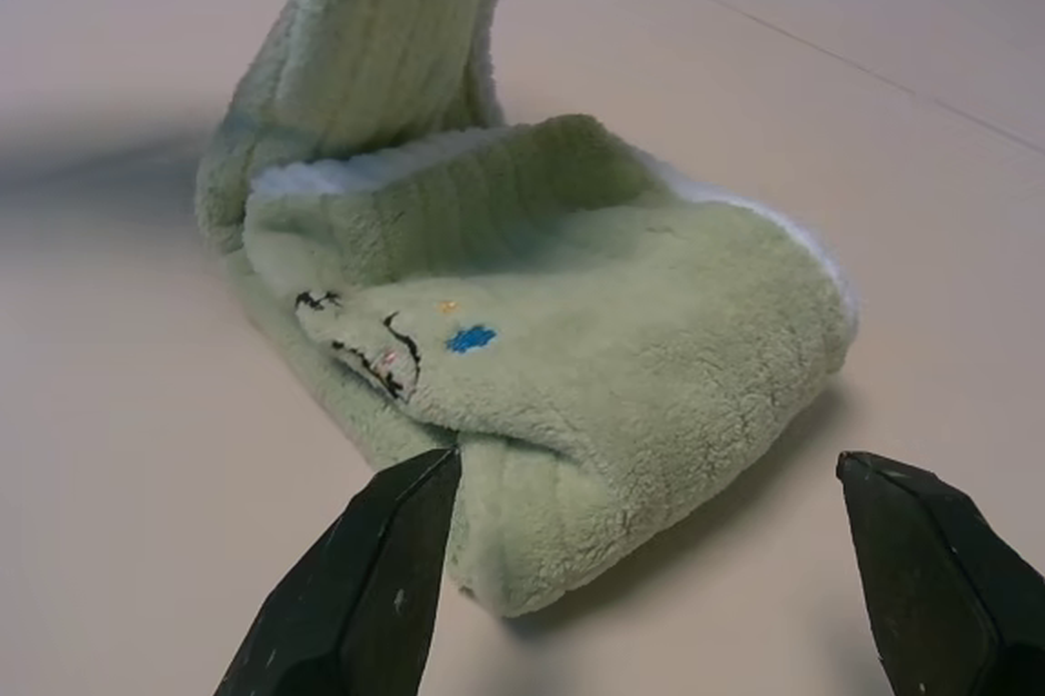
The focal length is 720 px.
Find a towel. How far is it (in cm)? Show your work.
Location: (531, 297)
Endpoints: (249, 73), (722, 487)
Size in the image = √((722 - 249)² + (487 - 73)²) = 629 px
Actual size ≈ 16.9 cm
Distance = focal length · actual size / size in the image = 720 · 16.9 / 629 = 19.3 cm
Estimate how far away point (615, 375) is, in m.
0.167
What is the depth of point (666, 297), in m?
0.185
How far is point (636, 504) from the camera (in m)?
0.157
